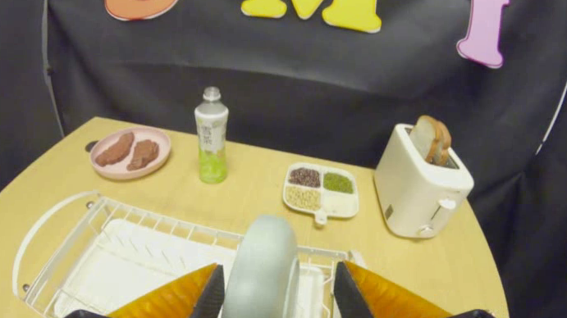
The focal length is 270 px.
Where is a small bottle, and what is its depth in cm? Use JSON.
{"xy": [211, 136], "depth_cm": 49.1}
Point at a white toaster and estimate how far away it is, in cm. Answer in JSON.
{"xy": [420, 187], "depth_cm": 41.1}
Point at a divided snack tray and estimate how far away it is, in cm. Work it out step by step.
Position in the image: (322, 191)
Edge pixels: (282, 188), (358, 201)
Size in pixels = √((358 − 282)² + (201 − 188)²) = 77 px
Physical size ≈ 17.2 cm
Depth = focal length × physical size ÷ size in pixels = 270 × 17.2 ÷ 77 = 60.3 cm
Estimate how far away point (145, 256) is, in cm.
35.6
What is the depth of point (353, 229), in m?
0.510
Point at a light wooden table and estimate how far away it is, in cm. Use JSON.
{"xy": [457, 264], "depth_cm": 43.8}
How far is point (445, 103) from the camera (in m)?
0.623
